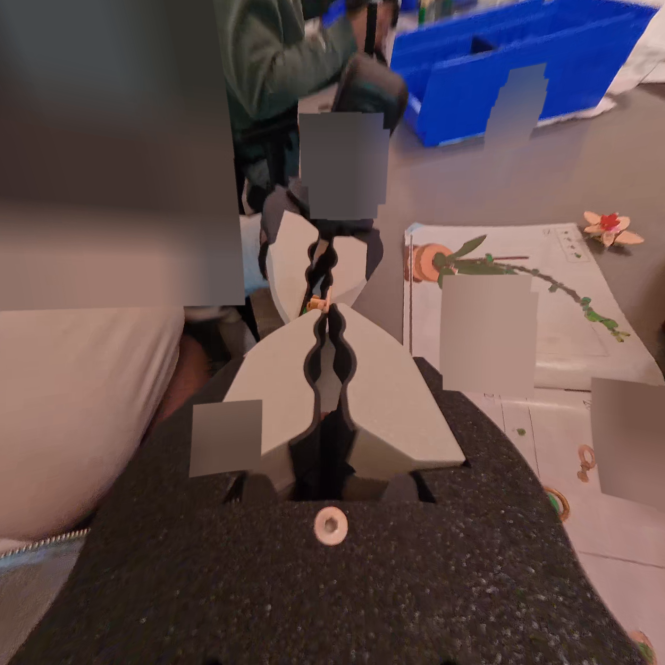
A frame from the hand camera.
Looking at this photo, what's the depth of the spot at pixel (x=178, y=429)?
70 millimetres
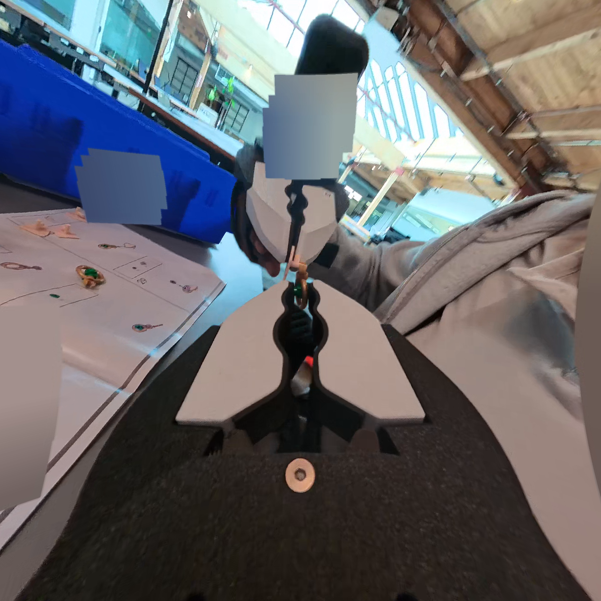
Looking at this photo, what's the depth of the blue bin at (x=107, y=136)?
252 millimetres
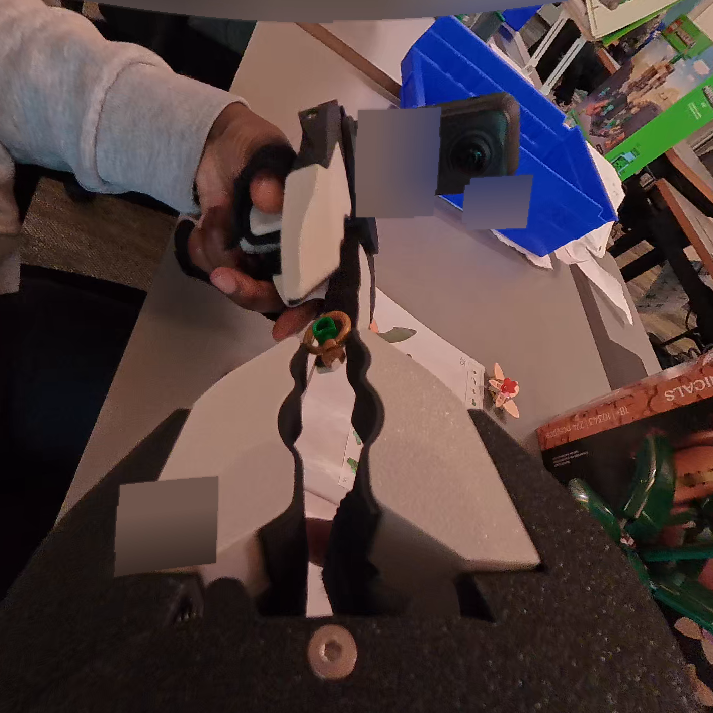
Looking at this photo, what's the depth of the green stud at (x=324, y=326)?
139 millimetres
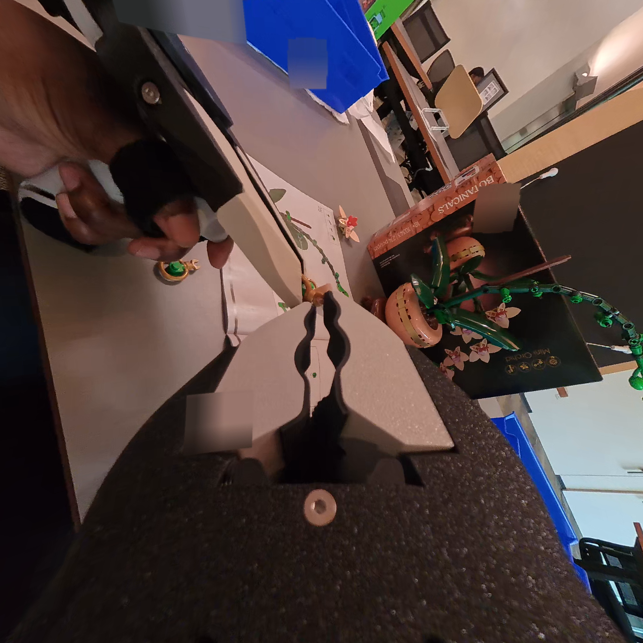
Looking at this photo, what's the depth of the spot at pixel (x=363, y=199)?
487 millimetres
